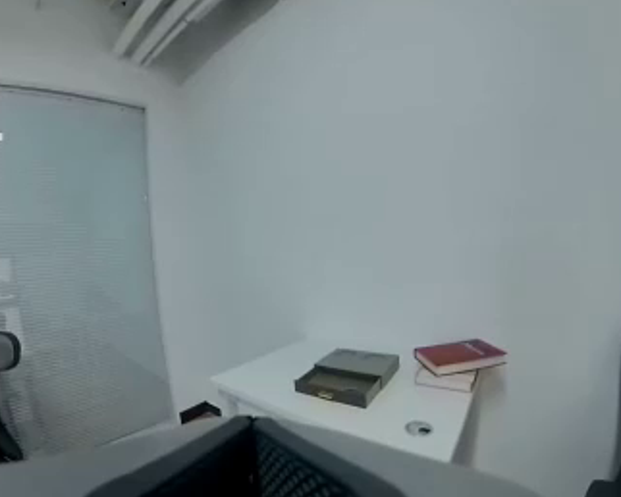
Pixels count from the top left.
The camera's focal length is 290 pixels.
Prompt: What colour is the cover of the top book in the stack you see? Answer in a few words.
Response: Red.

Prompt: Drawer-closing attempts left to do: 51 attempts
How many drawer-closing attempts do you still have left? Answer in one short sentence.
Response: I have 51 attempts left.

Prompt: The point at x=392, y=51 and the point at x=242, y=380: which is further from the camera?
Response: The farther one is the point at x=392, y=51.

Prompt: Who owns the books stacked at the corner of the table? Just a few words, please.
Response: Can't tell from the photo.

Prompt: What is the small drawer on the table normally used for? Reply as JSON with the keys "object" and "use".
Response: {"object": "small drawer", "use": "storing small items"}

